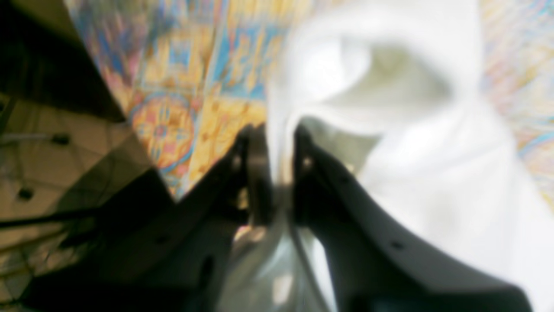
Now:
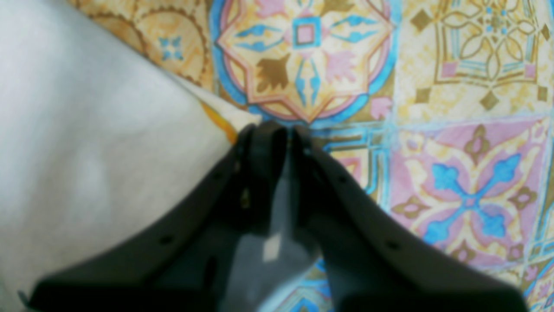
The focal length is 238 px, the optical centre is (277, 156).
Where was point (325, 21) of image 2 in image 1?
out of view
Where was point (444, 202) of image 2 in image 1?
out of view
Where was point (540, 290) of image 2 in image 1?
out of view
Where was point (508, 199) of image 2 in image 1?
out of view
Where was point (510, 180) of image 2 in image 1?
out of view
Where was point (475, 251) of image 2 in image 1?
out of view
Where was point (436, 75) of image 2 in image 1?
out of view
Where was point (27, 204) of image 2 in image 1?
hidden
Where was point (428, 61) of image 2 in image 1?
out of view
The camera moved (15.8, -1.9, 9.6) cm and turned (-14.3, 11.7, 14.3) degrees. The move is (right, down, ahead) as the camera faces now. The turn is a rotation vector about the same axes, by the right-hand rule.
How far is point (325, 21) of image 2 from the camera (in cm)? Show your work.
Match in image 1: out of view, so can't triangulate
Estimated depth ≈ 10.5 cm
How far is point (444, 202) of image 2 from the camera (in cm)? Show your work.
Match in image 1: out of view, so can't triangulate
Estimated depth ≈ 12.3 cm
